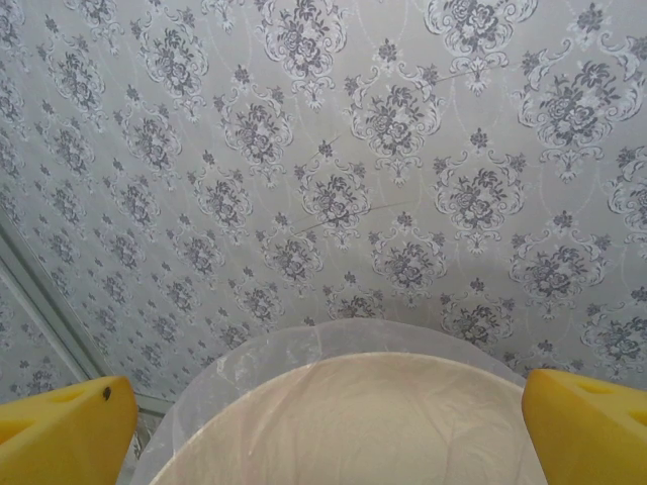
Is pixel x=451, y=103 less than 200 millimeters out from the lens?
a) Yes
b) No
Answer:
b
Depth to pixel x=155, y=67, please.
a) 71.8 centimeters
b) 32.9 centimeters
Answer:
b
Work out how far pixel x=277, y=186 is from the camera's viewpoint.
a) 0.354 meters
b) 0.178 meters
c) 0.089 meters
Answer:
a
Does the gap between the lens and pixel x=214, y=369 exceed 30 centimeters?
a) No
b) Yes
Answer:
a
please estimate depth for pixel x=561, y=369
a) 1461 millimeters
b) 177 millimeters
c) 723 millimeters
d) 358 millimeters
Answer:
d
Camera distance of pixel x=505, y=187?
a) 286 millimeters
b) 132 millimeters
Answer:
a
